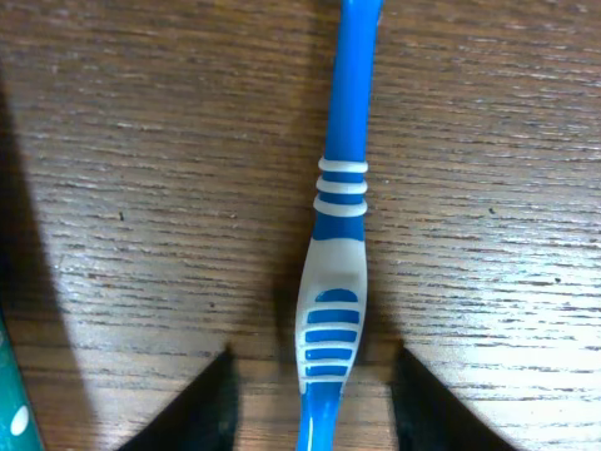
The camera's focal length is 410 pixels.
- what depth is the spot at pixel (462, 425) at
Report lengths in mm. Return JSON.
- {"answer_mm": 59}
- Based on this photo, what's the distance between the spot at pixel (462, 425) and the spot at pixel (1, 152)? Report lengths in mm. Return JSON.
- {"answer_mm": 92}
- As seen in the photo, which lies farther from the camera: the spot at pixel (462, 46) or the spot at pixel (69, 355)? Return JSON.
- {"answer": "spot at pixel (69, 355)"}
